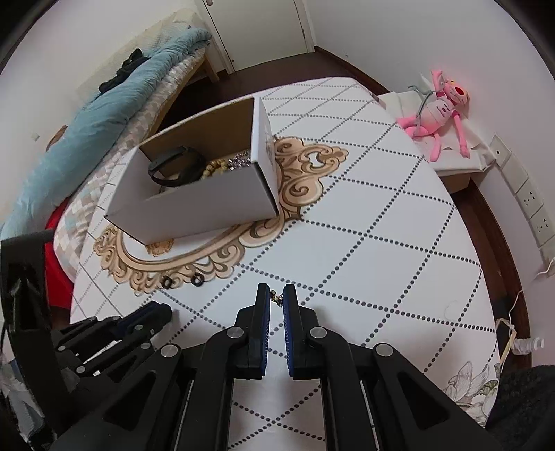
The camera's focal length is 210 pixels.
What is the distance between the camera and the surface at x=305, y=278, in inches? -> 6.6 in
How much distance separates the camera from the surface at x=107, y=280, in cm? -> 22.5 cm
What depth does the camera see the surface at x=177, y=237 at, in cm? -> 21.8 cm
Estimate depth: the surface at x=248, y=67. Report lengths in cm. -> 166.5 cm
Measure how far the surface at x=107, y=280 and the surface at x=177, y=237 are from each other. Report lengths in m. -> 0.141 m
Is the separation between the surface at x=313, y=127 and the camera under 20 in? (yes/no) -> yes
